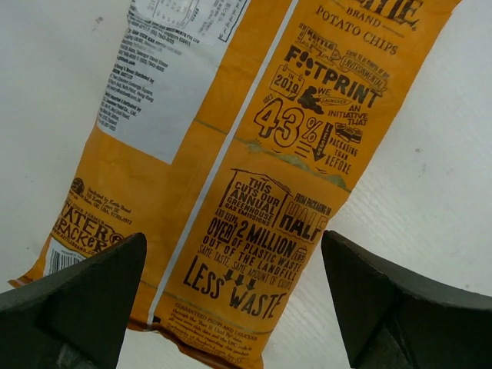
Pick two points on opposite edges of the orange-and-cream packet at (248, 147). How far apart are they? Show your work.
Real size ≈ 14.8 cm
Edges: (107, 87), (350, 191)
Size in the image = √((350 − 107)² + (191 − 87)²) = 264 px
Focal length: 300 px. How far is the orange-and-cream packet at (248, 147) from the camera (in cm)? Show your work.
Depth = focal length × real size ÷ size in the image = 300 × 14.8 ÷ 264 = 16.8 cm
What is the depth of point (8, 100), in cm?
20.1
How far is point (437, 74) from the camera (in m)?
0.187
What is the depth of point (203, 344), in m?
0.179
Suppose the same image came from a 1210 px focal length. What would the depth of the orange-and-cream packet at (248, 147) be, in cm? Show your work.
Depth = focal length × real size ÷ size in the image = 1210 × 14.8 ÷ 264 = 67.8 cm
